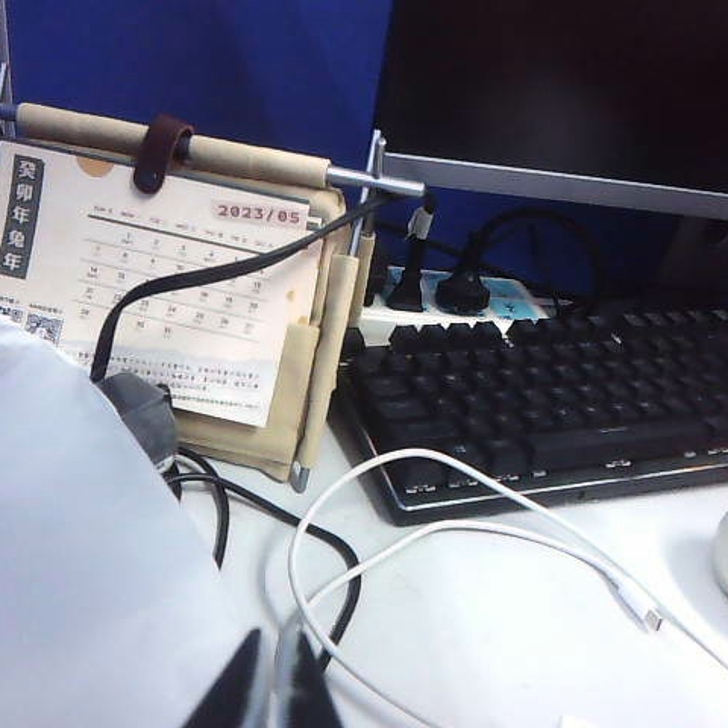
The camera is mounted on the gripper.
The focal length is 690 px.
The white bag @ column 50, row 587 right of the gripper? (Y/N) N
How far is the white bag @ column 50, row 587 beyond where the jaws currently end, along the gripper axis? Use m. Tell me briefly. About 0.094 m along the axis.
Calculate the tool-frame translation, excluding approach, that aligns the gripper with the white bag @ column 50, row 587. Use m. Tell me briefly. Move the gripper 0.086 m left and 0.090 m down.
